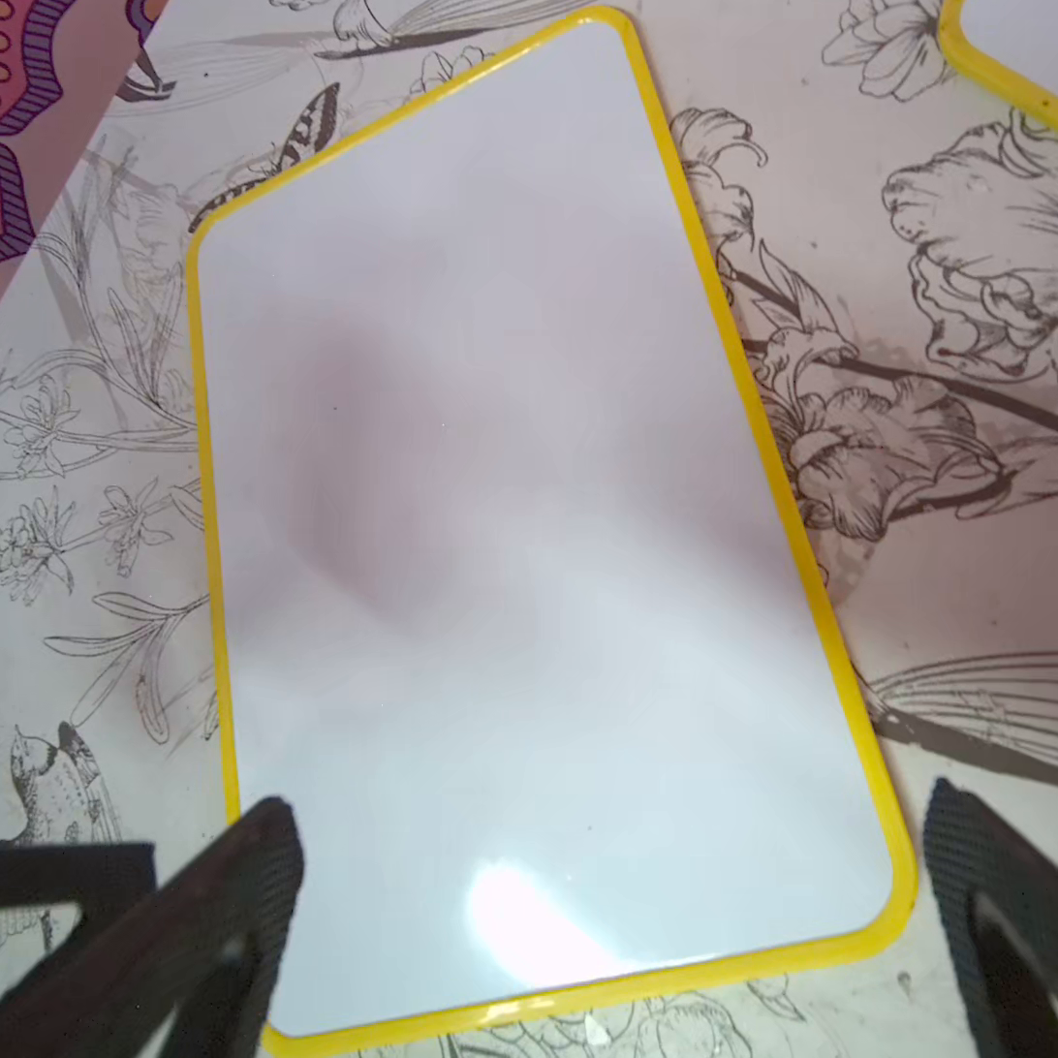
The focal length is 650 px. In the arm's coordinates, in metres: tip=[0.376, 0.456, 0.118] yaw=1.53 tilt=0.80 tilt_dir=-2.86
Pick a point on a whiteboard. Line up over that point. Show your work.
Whiteboard: pixel (541, 697)
Spot straight below the gripper: (723, 757)
Offset right in the picture ≈ -0.057 m
Offset up in the picture ≈ 0.015 m
Picture right, in the arm's axes = (cos(yaw), sin(yaw)) = (cos(1.53), sin(1.53)) = (0.041, 0.999)
Picture up, in the arm's axes = (-sin(yaw), cos(yaw)) = (-0.999, 0.041)
Move = offset right × picture right + offset up × picture up = -0.057 × (0.041, 0.999) + 0.015 × (-0.999, 0.041) = (-0.017, -0.056) m
Goal = tip + move = (0.376, 0.456) + (-0.017, -0.056) = (0.359, 0.400) m
Length of the move = √((-0.017)² + (-0.056)²) = 0.059 m
Lined up before the move (within 0.02 m)? 0.059 ≥ 0.02, so no
